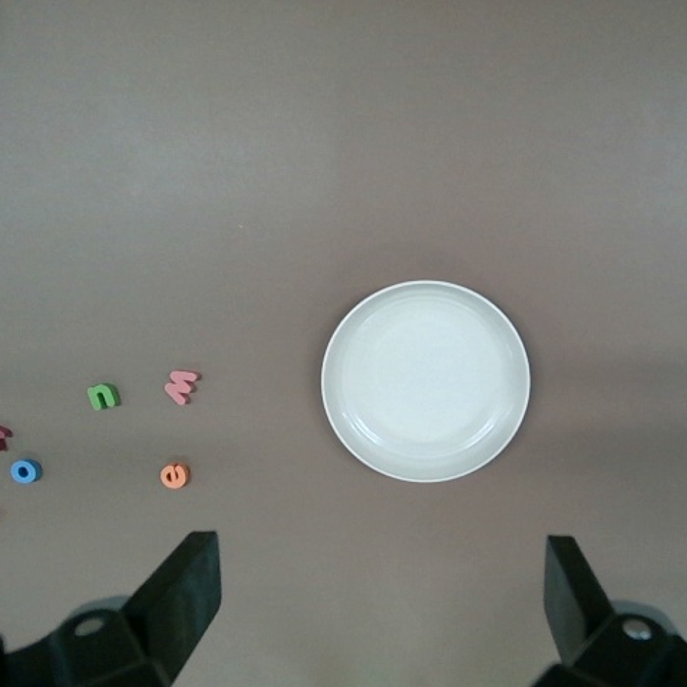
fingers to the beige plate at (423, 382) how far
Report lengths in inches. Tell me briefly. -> roughly 15.2 inches
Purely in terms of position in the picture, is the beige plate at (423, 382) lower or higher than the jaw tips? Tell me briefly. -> In the picture, the beige plate at (423, 382) appears higher than the jaw tips.
